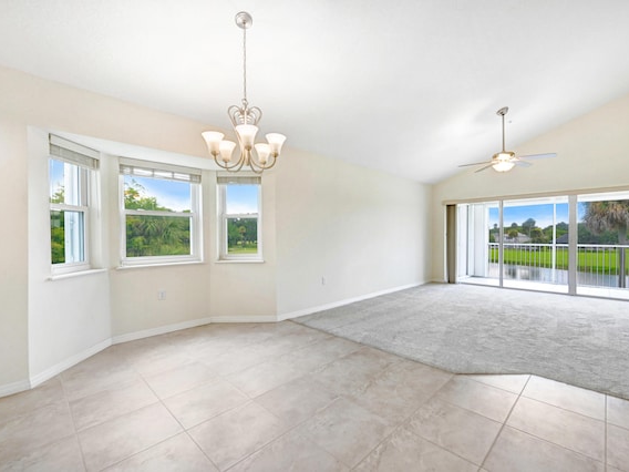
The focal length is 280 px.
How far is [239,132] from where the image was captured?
204 cm

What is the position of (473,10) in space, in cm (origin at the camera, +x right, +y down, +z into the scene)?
(139, -196, 239)

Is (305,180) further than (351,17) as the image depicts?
Yes

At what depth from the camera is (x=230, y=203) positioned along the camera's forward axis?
13.5 feet

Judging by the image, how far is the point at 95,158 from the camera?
314 cm

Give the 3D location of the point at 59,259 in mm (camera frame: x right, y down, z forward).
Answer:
(-2530, 237, 2896)

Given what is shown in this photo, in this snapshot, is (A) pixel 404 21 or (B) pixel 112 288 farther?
(B) pixel 112 288

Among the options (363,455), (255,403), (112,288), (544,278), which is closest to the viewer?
(363,455)

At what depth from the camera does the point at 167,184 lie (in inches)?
150

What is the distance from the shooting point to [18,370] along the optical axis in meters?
2.36

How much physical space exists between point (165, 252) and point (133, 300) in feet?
2.29

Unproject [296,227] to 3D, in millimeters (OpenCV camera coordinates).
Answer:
(-264, -123, 4190)

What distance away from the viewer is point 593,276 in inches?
216

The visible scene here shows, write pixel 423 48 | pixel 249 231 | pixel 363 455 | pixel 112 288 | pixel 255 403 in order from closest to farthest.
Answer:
1. pixel 363 455
2. pixel 255 403
3. pixel 423 48
4. pixel 112 288
5. pixel 249 231

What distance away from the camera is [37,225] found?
250 cm

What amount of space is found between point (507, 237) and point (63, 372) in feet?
25.6

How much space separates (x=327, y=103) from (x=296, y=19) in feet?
3.81

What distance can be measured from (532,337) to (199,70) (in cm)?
457

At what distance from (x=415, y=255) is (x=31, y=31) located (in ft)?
21.5

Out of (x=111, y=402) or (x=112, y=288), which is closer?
(x=111, y=402)

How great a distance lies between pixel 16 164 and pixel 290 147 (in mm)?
2778

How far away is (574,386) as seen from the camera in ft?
7.12

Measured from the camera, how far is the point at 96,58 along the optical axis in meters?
2.36
